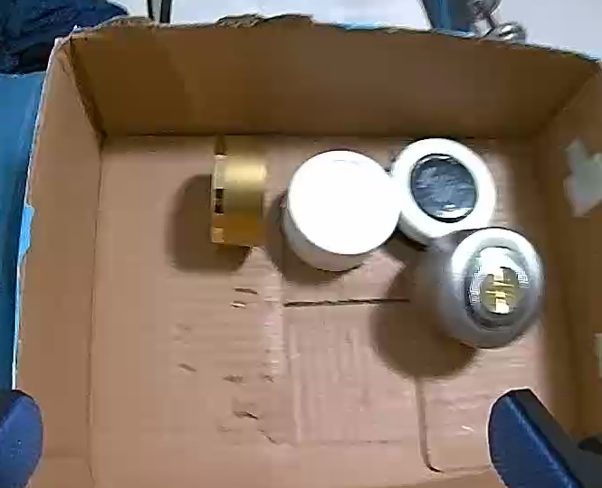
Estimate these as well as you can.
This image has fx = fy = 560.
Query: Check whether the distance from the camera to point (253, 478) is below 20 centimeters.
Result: no
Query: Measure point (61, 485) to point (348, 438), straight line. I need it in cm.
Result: about 17.2 centimeters
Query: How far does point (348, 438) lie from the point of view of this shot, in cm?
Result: about 32.7 centimeters
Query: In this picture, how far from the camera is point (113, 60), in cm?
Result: about 29.6 centimeters
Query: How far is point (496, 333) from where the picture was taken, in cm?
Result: about 30.5 centimeters
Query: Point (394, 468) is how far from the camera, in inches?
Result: about 12.8 inches
